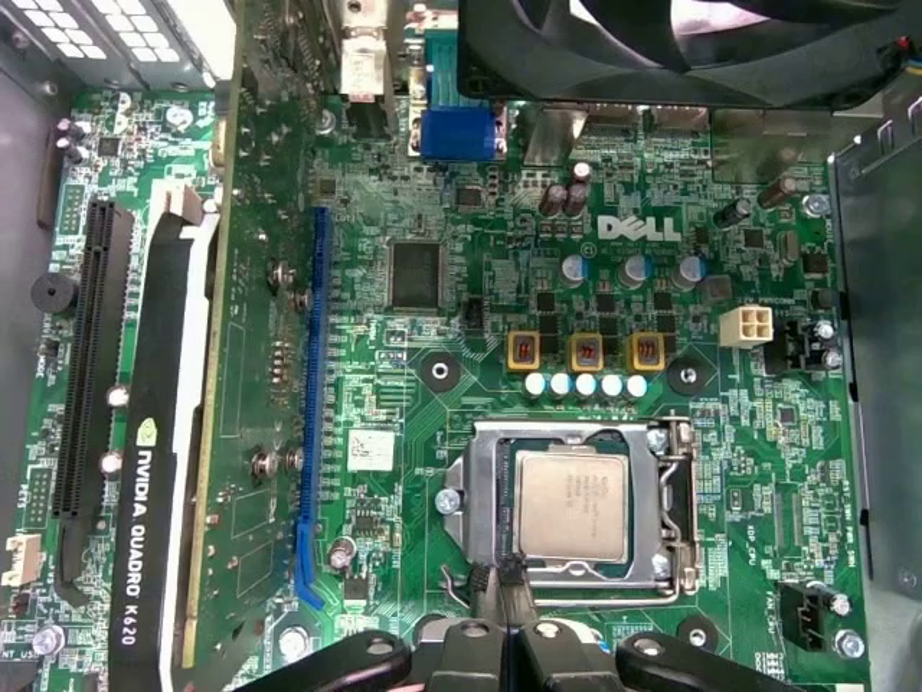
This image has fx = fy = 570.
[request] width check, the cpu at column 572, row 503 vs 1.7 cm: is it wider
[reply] yes
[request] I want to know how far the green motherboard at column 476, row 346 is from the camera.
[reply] roughly 17.2 cm
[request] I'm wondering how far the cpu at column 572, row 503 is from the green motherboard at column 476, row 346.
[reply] roughly 5.3 cm
